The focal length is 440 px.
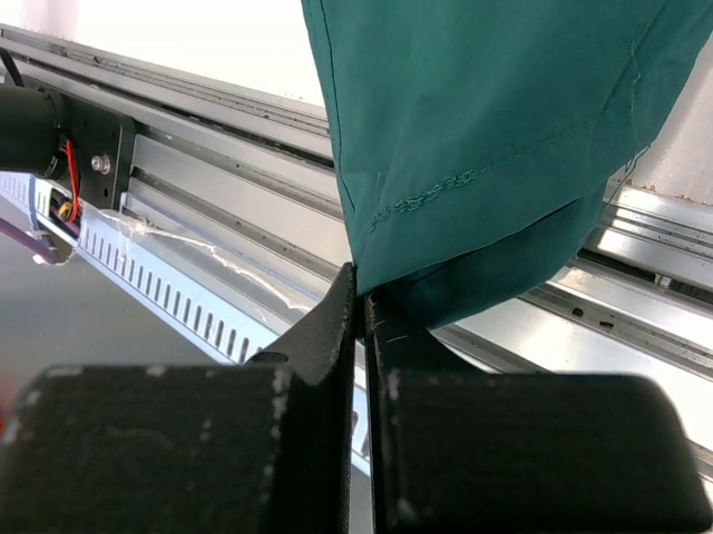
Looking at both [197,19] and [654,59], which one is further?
[197,19]

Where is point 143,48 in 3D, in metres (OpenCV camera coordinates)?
(-0.165, -0.166, 0.325)

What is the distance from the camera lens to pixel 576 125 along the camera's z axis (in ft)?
0.526

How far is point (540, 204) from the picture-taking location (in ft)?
0.517

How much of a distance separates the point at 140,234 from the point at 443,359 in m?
0.301

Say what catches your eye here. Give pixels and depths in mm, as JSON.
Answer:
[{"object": "rail", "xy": [223, 167], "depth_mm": 273}, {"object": "leg hem", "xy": [468, 200], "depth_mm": 153}]

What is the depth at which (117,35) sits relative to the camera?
343 mm

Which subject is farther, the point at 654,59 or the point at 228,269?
the point at 228,269

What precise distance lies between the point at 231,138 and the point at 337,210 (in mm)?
91

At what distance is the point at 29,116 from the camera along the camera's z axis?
0.310m

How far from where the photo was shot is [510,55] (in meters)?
0.162

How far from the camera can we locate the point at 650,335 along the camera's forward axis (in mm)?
159

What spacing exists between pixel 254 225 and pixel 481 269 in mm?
148

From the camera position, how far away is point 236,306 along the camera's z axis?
10.59 inches

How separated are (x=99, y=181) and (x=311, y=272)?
0.204 meters

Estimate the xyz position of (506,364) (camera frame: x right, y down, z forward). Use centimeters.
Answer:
(6.2, 4.1, 18.9)

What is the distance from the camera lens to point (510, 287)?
172mm

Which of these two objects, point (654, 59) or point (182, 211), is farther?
point (182, 211)
